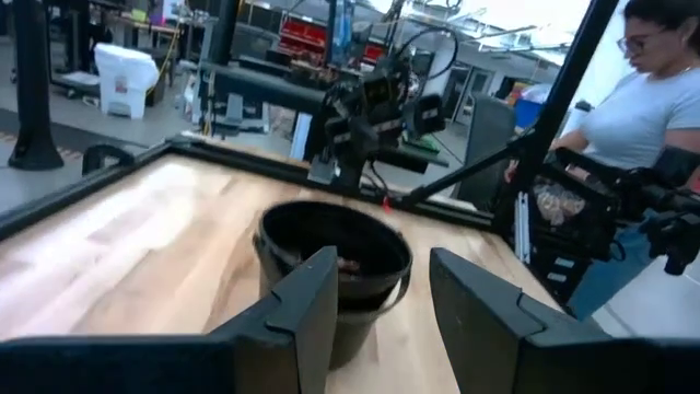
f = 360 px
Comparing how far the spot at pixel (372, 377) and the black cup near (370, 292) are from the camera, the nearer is the black cup near (370, 292).
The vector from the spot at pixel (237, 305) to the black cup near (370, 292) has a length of 0.17 m.
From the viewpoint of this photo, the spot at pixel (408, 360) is 0.37 m away.
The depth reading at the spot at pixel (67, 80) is 3.49 m.
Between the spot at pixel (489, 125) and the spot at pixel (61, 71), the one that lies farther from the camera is the spot at pixel (61, 71).
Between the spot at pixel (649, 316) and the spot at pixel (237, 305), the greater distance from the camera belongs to the spot at pixel (649, 316).
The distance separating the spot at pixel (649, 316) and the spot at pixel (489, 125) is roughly 2.27 m.
